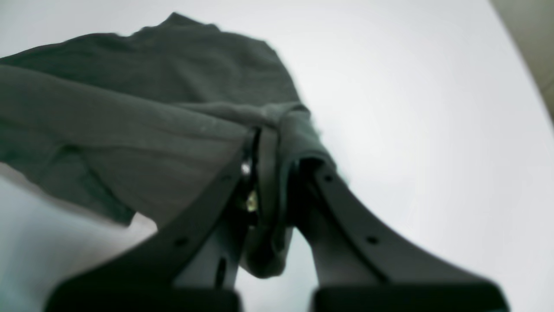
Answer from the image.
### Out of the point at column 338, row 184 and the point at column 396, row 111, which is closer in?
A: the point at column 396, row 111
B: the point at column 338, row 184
B

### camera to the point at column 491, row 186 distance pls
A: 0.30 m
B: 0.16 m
A

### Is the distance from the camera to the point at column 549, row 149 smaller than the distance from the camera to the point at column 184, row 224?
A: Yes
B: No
B

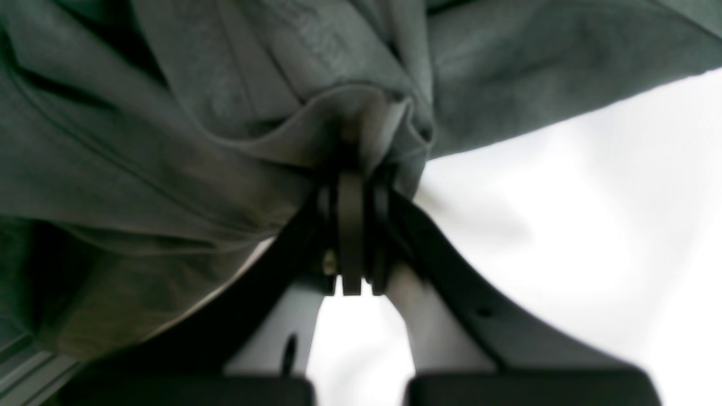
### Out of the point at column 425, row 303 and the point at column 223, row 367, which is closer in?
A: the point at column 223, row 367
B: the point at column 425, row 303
A

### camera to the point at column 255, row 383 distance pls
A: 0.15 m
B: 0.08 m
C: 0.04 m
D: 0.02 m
C

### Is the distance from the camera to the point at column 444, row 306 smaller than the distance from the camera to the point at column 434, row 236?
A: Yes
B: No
A

